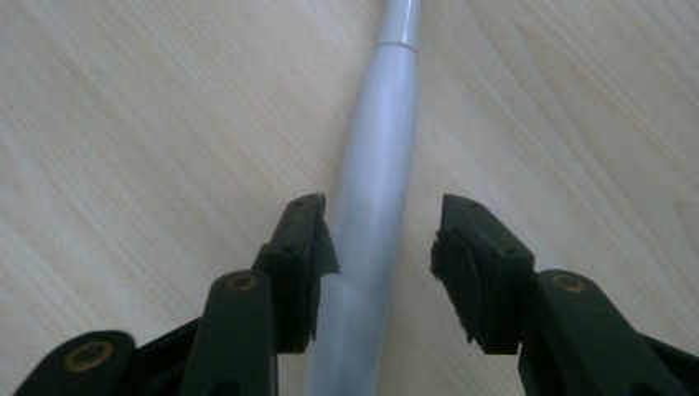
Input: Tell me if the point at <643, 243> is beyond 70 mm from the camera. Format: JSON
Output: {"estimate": true}
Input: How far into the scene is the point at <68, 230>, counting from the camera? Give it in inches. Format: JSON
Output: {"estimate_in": 5.5}
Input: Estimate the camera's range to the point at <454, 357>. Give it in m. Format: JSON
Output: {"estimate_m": 0.144}
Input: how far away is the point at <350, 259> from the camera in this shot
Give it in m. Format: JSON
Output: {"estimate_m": 0.108}
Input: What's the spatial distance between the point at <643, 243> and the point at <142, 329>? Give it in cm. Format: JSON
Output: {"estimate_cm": 20.7}
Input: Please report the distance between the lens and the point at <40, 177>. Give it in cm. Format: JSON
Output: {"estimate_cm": 14.0}
